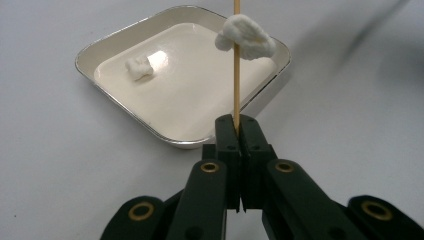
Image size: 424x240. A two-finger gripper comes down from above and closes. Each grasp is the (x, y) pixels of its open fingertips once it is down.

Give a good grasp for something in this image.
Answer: [[116, 78], [164, 68]]

